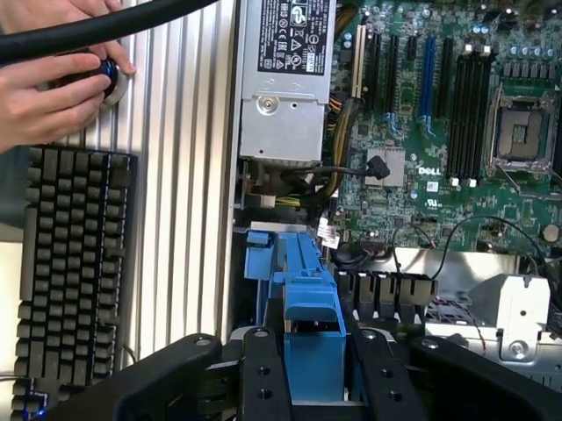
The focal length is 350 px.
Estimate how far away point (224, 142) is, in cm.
43.4
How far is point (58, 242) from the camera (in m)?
0.41
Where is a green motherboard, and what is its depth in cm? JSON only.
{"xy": [469, 153], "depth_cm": 40.6}
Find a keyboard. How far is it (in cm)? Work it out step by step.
Pixel: (79, 212)
Endpoints: (21, 281), (119, 290)
Apparent span = sqrt((119 - 21)**2 + (290 - 281)**2) = 98 px
Real span ~ 11.6 cm
Distance = focal length * real span / apparent span = 350 * 11.6 / 98 = 41.4 cm
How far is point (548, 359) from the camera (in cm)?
34.3
